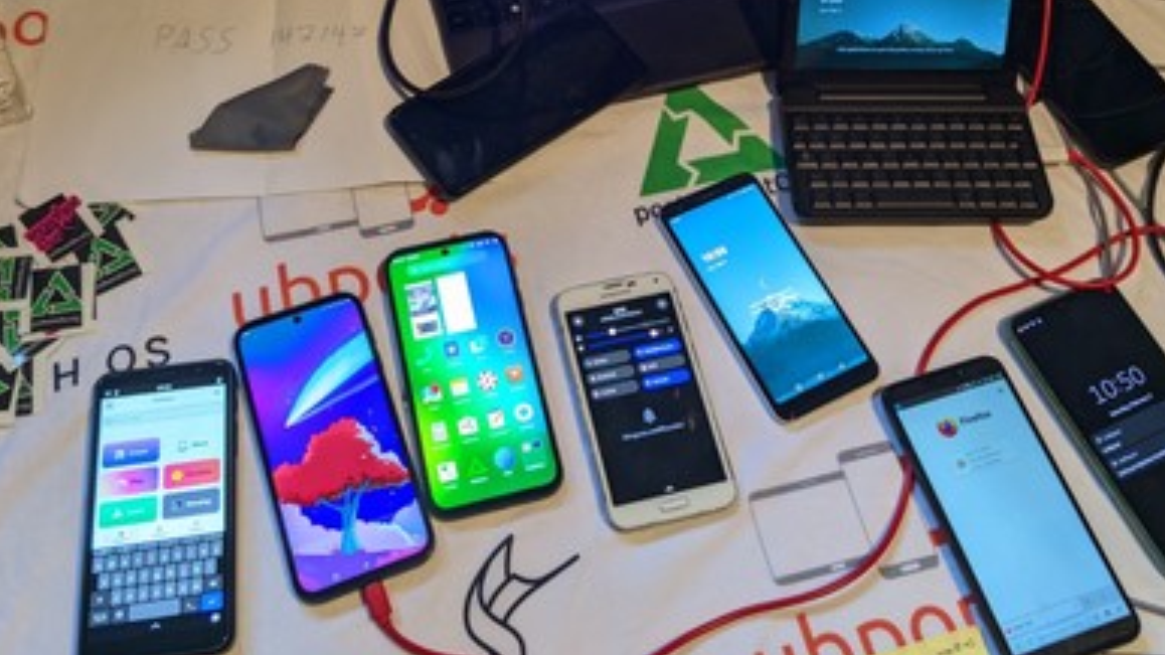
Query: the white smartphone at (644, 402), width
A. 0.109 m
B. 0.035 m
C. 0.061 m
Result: C. 0.061 m
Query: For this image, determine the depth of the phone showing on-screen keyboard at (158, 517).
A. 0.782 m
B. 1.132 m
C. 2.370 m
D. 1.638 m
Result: A. 0.782 m
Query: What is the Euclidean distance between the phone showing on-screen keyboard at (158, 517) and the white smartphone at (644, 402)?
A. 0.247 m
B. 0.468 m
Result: A. 0.247 m
